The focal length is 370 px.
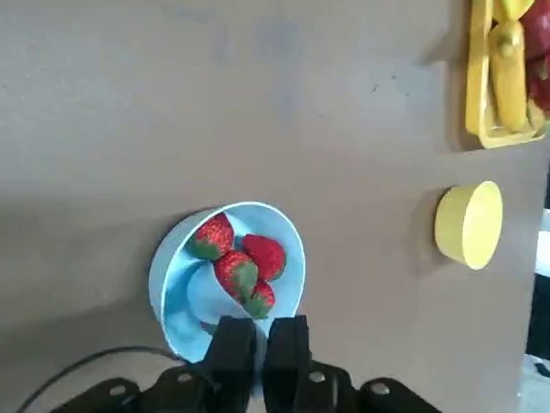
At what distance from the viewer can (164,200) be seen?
26.0cm

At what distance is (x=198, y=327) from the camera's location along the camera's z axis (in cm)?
26.6

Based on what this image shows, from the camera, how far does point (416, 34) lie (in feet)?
1.360

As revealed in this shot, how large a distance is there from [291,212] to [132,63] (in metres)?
0.171

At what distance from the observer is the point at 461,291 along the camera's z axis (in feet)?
1.868

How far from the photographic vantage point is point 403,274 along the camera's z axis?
459 mm

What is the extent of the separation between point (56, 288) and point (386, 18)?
38.1 centimetres

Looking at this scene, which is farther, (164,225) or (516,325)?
(516,325)

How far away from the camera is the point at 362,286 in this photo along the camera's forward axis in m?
0.411

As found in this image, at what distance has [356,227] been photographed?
39.2 cm

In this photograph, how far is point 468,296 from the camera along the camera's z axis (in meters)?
0.586

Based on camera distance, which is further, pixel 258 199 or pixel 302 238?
pixel 302 238

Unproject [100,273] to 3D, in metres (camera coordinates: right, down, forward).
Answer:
(-0.113, 0.043, 0.240)

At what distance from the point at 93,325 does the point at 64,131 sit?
0.406 feet

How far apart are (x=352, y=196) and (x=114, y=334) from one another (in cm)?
24.9

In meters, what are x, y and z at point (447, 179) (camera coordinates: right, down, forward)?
(0.236, -0.037, 0.498)

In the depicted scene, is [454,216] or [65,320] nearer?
[65,320]

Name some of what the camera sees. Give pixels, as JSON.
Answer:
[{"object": "blue bowl", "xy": [170, 272]}]
